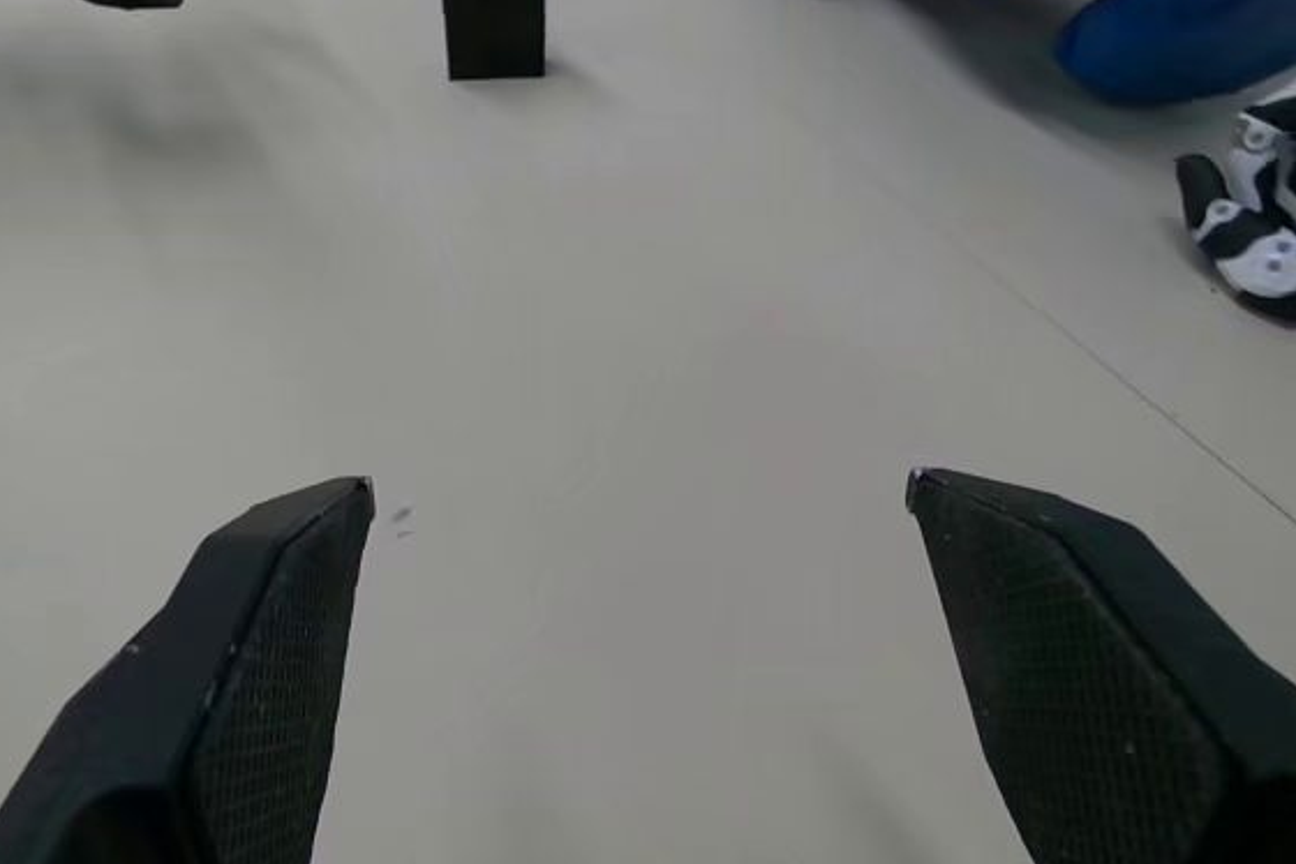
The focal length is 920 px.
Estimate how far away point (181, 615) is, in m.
0.07
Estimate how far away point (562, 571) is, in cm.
22.6
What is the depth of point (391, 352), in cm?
28.0
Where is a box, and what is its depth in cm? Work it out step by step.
Position in the image: (497, 5)
Endpoints: (442, 8), (544, 8)
Apparent size = 544 - 442 = 102 px
Actual size ~ 4.0 cm
Distance = focal length * actual size / apparent size = 920 * 4.0 / 102 = 36.1 cm
